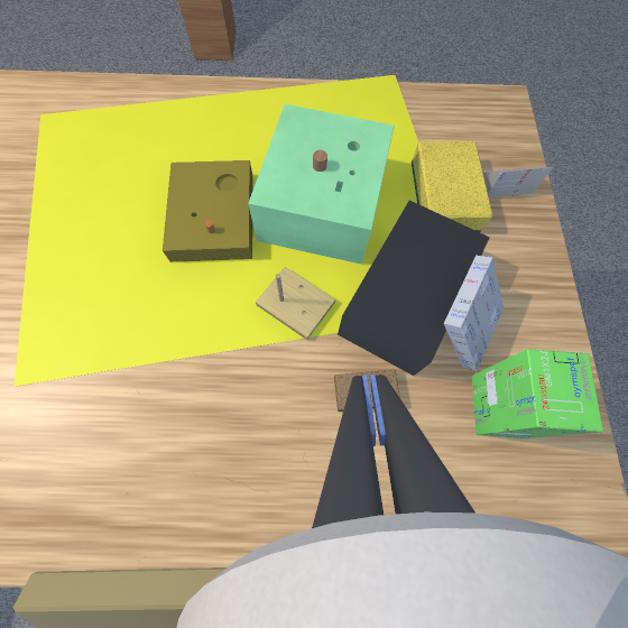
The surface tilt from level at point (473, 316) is 56°.
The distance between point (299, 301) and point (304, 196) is 10 cm.
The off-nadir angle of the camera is 21°.
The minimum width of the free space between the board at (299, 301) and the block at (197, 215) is 4 cm.
